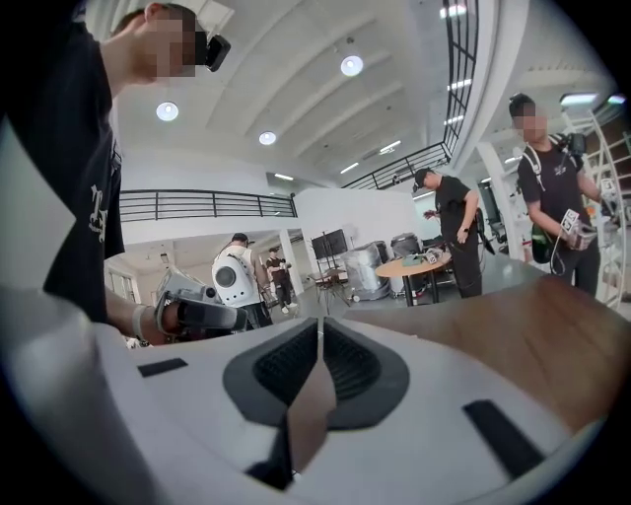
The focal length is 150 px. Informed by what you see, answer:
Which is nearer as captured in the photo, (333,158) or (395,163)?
(395,163)

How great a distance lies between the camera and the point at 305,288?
5.614 metres

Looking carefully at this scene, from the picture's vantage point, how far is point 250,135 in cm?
438.6

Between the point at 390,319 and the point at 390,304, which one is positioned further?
the point at 390,304

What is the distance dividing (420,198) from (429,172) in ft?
14.825

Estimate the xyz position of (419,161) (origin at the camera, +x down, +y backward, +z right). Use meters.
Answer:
(-3.145, -4.321, 3.713)

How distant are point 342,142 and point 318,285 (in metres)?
5.831

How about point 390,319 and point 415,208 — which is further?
point 415,208

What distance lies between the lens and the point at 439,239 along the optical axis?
2661 millimetres

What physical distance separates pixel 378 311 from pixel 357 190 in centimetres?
403.2

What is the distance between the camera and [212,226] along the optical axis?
3392 mm

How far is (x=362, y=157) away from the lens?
642.9cm

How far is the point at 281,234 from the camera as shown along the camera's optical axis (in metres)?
5.165

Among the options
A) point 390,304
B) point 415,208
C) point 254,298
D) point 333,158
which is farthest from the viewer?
point 333,158

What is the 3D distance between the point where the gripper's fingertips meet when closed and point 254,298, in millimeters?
1486

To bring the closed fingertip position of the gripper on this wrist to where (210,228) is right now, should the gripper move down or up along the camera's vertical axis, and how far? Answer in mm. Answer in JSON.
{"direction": "up", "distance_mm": 557}

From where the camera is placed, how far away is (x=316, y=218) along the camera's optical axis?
507.5 centimetres

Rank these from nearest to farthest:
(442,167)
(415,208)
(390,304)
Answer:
1. (390,304)
2. (415,208)
3. (442,167)

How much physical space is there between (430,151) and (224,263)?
21.703ft

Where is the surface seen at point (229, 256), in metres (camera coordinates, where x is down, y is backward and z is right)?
(0.081, -1.209, -0.781)

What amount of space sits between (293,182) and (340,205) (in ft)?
10.105

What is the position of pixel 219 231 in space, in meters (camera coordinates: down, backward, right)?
(-0.440, -3.518, -2.590)

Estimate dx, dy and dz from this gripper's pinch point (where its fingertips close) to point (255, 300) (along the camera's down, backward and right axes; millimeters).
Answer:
(473, -1276, -607)

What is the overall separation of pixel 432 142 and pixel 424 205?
3.480 metres

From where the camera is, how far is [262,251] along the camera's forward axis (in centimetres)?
616.1

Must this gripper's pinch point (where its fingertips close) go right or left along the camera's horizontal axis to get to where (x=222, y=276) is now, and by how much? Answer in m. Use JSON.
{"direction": "left", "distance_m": 0.792}

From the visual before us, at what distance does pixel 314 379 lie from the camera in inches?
16.22
